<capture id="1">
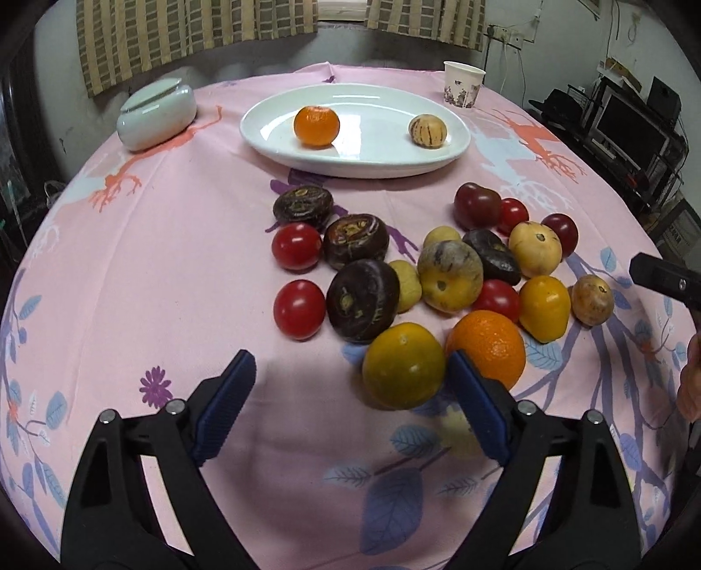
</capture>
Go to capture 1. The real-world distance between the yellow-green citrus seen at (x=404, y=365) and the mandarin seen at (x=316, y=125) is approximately 22 centimetres.
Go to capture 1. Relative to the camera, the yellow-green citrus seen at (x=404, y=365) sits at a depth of 10 centimetres.
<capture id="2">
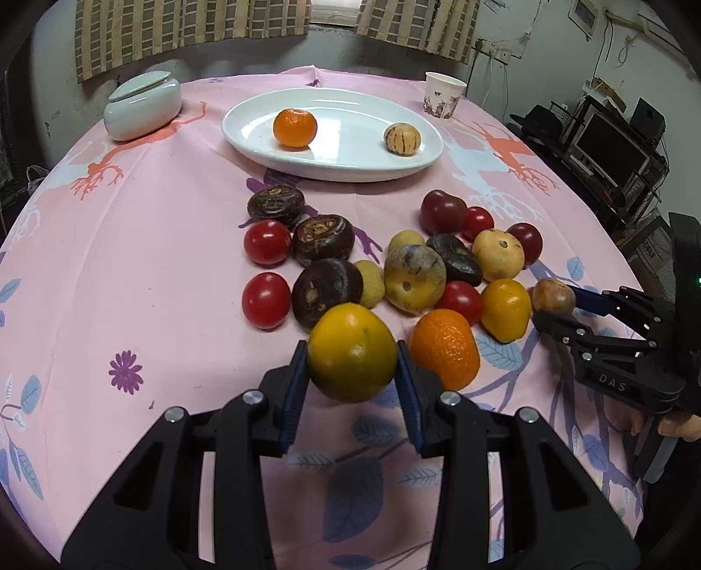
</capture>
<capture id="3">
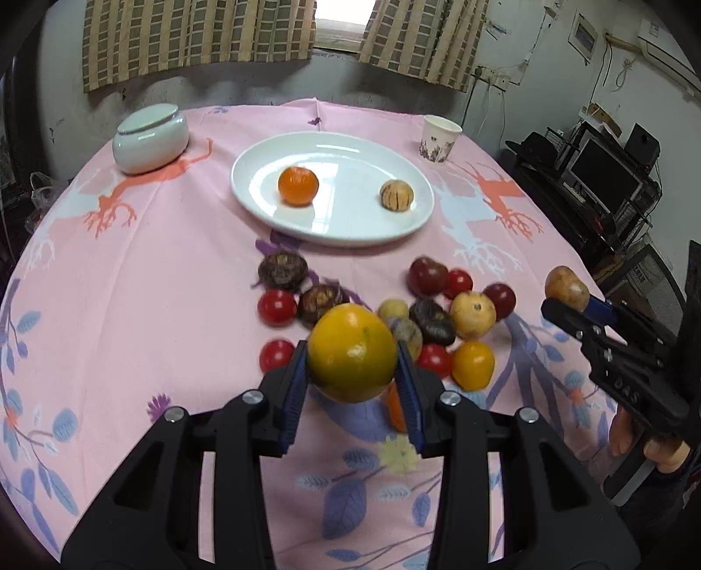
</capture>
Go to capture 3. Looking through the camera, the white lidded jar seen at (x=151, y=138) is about 27 centimetres away.
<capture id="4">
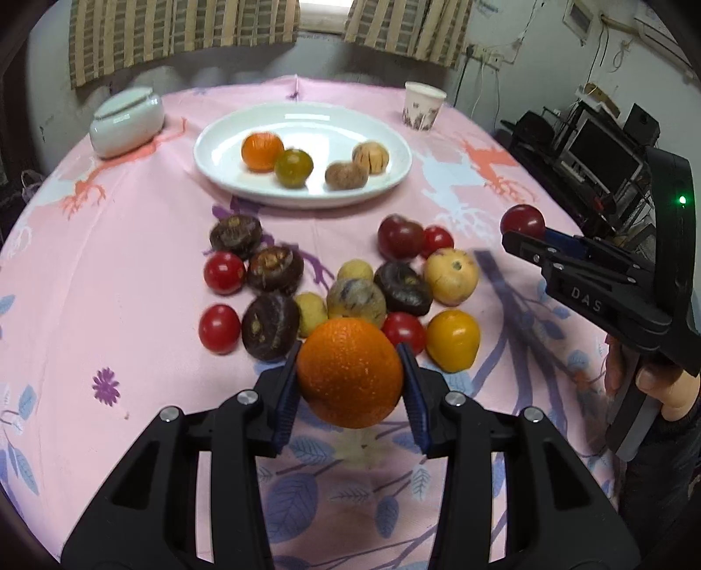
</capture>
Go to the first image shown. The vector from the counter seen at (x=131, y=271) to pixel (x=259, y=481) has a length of 17 centimetres.
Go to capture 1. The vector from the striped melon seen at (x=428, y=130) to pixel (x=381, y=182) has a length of 9 centimetres.
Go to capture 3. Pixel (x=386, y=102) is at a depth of 95 centimetres.
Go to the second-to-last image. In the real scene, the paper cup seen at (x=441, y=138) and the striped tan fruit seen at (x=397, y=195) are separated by 20 centimetres, point to point.
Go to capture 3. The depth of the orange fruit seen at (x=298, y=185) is 27 centimetres.
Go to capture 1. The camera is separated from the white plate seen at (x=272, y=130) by 27 centimetres.
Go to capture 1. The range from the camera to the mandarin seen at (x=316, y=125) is 23 centimetres.
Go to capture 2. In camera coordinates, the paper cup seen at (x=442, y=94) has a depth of 35 centimetres.
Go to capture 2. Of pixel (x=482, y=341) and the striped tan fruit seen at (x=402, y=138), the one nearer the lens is pixel (x=482, y=341).
